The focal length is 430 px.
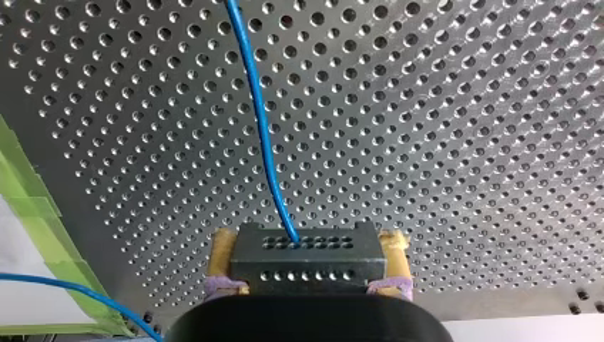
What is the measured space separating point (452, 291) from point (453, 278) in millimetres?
23

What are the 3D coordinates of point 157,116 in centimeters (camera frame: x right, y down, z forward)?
(-11.0, -5.0, 32.2)

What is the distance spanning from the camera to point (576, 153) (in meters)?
0.344

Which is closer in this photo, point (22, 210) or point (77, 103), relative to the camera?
point (77, 103)

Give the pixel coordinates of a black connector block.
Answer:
[306, 261]

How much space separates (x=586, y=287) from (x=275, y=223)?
348 mm

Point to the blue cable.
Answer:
[259, 121]

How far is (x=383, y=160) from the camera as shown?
0.349 meters

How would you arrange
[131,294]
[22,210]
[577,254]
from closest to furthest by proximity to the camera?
[22,210]
[577,254]
[131,294]

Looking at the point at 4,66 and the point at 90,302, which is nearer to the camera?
the point at 4,66

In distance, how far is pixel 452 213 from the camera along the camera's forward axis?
39.3 centimetres

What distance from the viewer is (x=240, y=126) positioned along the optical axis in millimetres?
328

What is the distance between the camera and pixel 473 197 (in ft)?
1.237

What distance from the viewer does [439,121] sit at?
1.064 ft

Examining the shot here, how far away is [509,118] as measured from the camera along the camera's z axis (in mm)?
323

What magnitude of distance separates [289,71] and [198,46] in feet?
0.206

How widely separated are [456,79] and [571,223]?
0.203m

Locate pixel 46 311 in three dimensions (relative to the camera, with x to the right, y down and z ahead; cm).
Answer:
(-30.4, 15.2, 50.9)

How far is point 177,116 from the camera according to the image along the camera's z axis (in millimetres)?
322
